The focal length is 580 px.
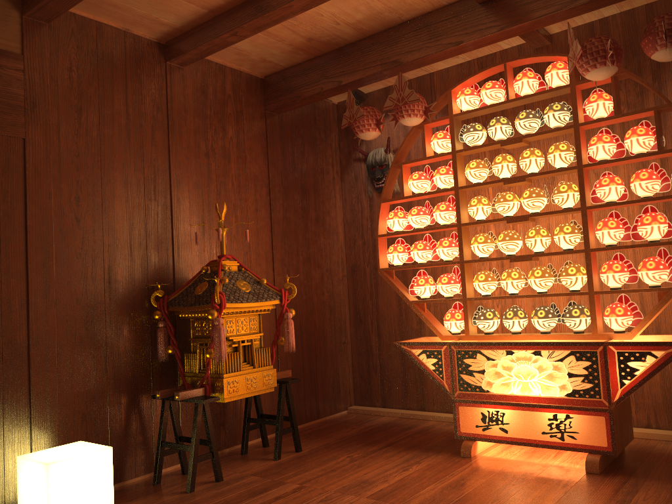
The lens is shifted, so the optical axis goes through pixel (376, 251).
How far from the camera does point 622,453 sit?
10.0 ft

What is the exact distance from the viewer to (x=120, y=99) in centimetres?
327

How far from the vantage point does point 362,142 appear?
4682 mm

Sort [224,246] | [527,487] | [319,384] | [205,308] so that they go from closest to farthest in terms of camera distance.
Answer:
[527,487] < [205,308] < [224,246] < [319,384]

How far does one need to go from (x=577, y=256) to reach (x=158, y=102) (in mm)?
2737

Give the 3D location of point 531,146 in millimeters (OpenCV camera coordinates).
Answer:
(1029, -702, 3842)

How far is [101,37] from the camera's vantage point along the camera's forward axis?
3.21m

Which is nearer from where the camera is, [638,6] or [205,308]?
[205,308]

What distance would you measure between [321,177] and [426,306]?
132 cm

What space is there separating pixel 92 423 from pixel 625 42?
3698mm

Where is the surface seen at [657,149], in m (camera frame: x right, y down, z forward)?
(1.37, -0.50, 2.82)

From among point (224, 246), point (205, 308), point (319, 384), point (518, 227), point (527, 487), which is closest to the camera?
point (527, 487)

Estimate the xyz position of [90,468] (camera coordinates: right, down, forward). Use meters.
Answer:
(-1.24, 0.94, 2.51)

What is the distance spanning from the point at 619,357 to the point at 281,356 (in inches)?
88.7

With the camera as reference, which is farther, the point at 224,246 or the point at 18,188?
the point at 224,246

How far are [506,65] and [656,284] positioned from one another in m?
1.44

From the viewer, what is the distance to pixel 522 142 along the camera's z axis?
10.6 feet

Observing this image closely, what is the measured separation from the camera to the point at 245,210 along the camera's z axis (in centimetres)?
394

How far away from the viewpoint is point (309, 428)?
4127 mm

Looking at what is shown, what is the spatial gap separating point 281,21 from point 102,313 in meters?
1.82

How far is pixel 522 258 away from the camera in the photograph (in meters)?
3.21

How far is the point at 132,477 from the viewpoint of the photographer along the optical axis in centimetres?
312

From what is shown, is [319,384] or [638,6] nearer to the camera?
[638,6]
